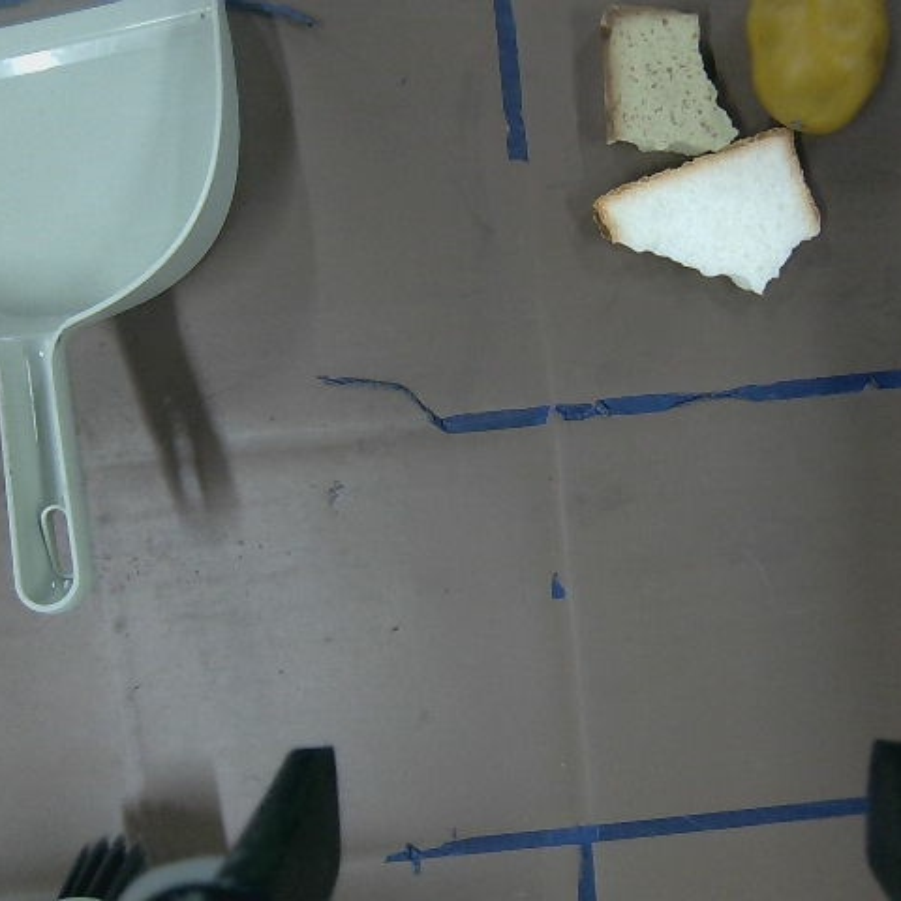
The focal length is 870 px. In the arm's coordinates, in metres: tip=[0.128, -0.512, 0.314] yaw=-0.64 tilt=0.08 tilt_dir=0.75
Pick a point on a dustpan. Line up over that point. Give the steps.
Dustpan: pixel (87, 126)
Spot straight below the gripper: (550, 539)
Offset right in the picture ≈ -0.237 m
Offset up in the picture ≈ 0.223 m
Picture right, in the arm's axes = (cos(yaw), sin(yaw)) = (cos(-0.64), sin(-0.64)) = (0.802, -0.597)
Picture up, in the arm's axes = (-sin(yaw), cos(yaw)) = (0.597, 0.802)
Move = offset right × picture right + offset up × picture up = -0.237 × (0.802, -0.597) + 0.223 × (0.597, 0.802) = (-0.057, 0.320) m
New position = tip + move = (0.128, -0.512) + (-0.057, 0.320) = (0.071, -0.192) m
Distance to move = √((-0.057)² + 0.320²) = 0.325 m
Lined up already (within 0.02 m)? 0.325 ≥ 0.02, so no
